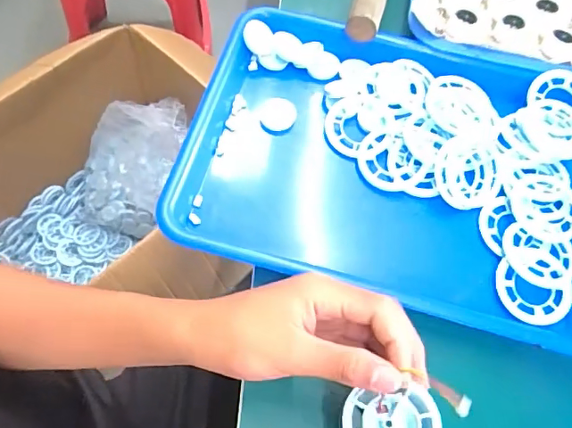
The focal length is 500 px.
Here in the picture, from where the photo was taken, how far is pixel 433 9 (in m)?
0.49

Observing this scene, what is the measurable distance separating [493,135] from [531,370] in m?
0.19

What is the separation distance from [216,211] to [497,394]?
25.0 centimetres

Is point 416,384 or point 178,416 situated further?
point 178,416

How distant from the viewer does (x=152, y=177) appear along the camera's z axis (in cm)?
96.7

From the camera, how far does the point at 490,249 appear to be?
0.40 meters

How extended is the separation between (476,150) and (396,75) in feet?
0.33

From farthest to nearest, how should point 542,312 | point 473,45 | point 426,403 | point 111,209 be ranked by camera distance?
point 111,209 → point 473,45 → point 542,312 → point 426,403

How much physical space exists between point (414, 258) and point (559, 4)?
302 mm

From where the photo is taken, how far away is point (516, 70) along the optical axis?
0.46m

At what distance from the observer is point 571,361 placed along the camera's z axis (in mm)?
352

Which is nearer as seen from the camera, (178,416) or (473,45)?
(473,45)

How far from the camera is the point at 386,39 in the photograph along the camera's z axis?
0.47 metres

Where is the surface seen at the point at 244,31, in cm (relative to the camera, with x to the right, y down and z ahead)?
(-3.8, -16.4, 45.6)

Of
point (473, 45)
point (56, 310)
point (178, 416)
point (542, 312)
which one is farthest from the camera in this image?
point (178, 416)

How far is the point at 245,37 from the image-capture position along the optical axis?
0.46m

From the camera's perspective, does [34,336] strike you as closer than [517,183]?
Yes

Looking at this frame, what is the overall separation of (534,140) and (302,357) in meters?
0.29

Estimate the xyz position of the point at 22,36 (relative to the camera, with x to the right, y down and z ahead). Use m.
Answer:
(-0.855, -0.577, 1.612)

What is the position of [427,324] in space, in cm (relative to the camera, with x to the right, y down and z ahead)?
(10.2, 7.9, 36.0)

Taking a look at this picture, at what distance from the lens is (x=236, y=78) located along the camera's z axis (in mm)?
461

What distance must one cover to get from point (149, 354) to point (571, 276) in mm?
316

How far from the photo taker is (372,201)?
41.0 centimetres
